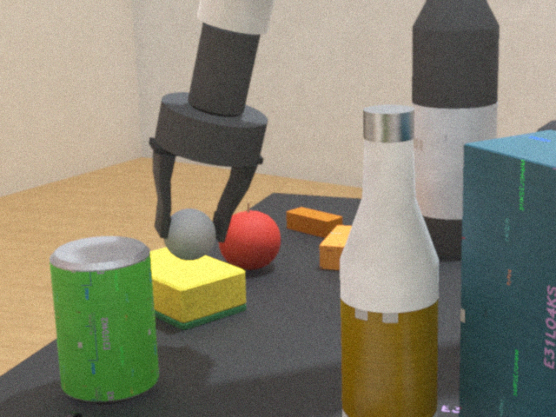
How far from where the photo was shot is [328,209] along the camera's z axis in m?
1.25

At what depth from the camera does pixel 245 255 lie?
101.3 cm

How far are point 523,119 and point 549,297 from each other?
3.96m

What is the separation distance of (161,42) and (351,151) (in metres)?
1.29

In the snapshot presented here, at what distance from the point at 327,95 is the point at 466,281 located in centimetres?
438.3

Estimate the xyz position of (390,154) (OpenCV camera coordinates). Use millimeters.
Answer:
(65, -31, 593)

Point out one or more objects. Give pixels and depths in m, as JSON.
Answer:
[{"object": "ball", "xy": [190, 234], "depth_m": 0.814}, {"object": "block", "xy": [313, 221], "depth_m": 1.148}]

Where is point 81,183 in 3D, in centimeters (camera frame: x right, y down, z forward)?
(-100.5, -12.6, 522.3)

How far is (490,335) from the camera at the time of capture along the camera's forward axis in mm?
604

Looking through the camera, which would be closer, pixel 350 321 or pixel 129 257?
pixel 350 321

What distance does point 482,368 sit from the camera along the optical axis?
0.62m

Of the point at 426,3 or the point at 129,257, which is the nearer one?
the point at 129,257

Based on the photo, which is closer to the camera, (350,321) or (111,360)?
(350,321)

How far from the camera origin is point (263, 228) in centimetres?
101.6

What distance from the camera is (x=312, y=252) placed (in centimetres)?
109.1

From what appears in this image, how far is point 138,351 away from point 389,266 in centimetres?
24.0

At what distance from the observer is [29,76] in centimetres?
505.7

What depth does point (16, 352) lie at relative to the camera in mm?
3143
